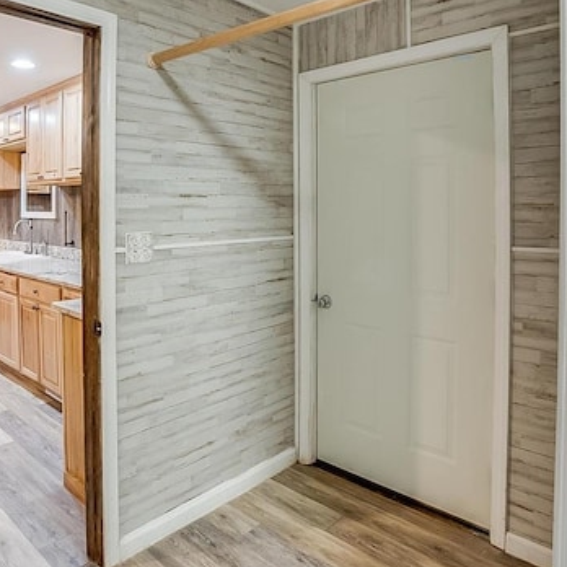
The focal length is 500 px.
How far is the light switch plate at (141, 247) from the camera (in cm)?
205.5
